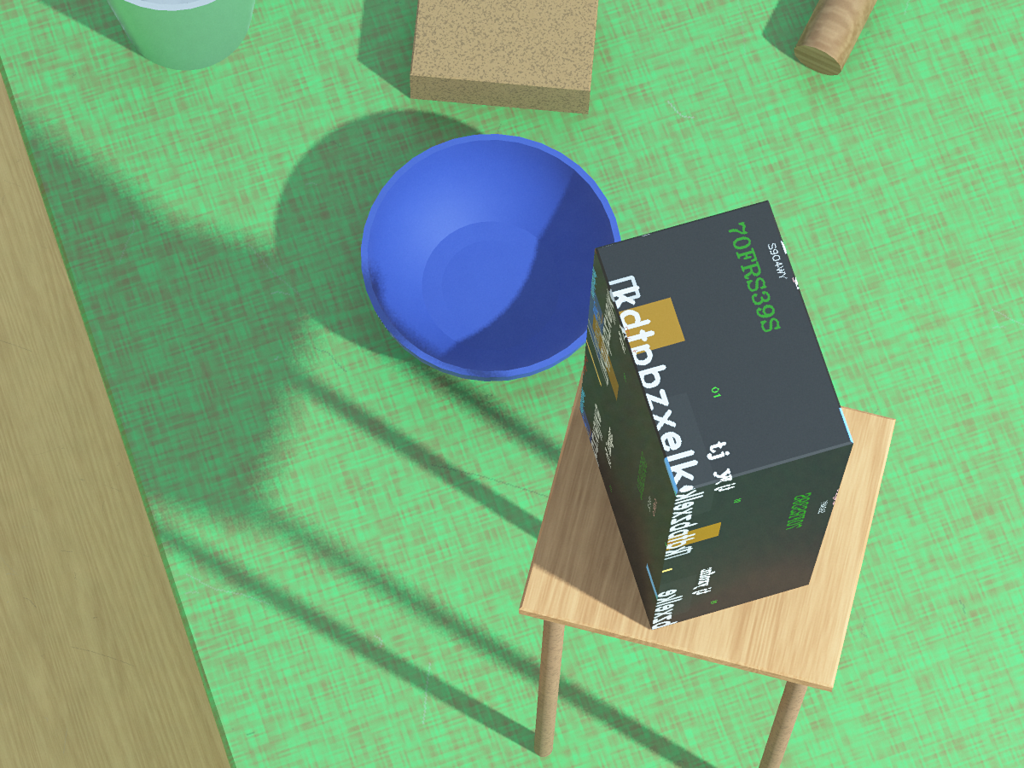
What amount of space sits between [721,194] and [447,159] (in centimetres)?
13.4

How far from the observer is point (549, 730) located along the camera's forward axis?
1.617 m

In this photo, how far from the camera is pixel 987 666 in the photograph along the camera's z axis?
1679 millimetres

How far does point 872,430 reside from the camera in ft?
4.739

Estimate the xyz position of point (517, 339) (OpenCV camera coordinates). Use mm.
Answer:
(3, -21, 1723)

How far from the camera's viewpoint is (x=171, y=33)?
1712 mm

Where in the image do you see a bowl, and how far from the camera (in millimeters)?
(486,256), 1737 millimeters

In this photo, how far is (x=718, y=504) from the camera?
4.202 feet

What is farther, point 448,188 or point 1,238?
point 1,238

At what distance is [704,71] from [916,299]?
15.2 centimetres

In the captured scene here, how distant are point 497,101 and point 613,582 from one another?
40.1cm

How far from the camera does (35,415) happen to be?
2362 millimetres

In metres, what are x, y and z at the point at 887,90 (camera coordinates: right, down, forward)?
(0.180, -0.140, 1.772)

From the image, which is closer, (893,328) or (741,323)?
(741,323)

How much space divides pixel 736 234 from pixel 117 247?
1.733 ft

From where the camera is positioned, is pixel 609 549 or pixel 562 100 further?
pixel 562 100

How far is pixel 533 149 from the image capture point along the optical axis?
1.714 metres

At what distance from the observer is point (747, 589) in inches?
55.15
